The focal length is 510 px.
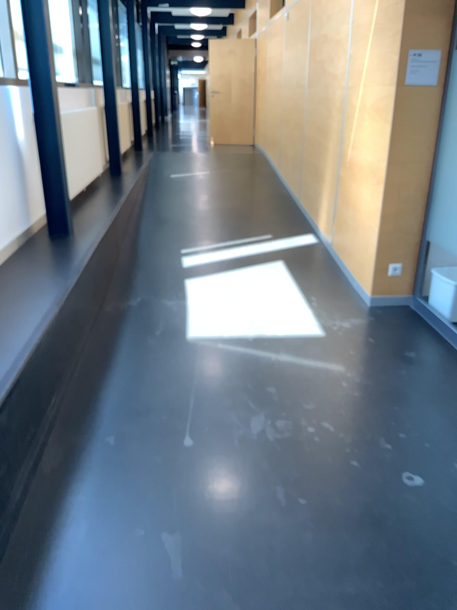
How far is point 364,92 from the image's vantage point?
4.07 metres

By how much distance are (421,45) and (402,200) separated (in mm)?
991

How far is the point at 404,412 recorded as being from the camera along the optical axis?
2627 mm

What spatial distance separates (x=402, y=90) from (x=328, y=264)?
1750 millimetres

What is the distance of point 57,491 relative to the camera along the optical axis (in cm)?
209

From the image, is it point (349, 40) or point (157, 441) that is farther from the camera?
point (349, 40)

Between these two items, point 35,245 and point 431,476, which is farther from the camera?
point 35,245

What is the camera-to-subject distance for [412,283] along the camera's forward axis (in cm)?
392

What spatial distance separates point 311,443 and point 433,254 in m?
2.00

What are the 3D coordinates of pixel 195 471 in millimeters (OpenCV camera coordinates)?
(-139, 744, 2207)

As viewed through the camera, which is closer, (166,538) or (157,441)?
(166,538)

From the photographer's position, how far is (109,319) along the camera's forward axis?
142 inches

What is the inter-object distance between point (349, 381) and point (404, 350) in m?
0.59

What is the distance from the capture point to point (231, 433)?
245 cm

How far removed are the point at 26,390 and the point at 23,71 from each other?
255cm

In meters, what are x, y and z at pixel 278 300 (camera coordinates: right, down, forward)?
(0.40, 0.02, 3.99)

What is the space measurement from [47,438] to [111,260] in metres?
2.21

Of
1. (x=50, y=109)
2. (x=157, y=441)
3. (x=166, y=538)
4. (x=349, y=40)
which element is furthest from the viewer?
(x=349, y=40)

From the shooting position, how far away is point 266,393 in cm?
279

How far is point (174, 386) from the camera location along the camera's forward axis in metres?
2.84

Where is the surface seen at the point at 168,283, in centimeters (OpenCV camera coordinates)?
(-48, -12, 425)

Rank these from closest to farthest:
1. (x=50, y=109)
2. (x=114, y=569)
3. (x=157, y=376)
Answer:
(x=114, y=569) < (x=157, y=376) < (x=50, y=109)

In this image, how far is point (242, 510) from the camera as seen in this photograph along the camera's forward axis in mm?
2004
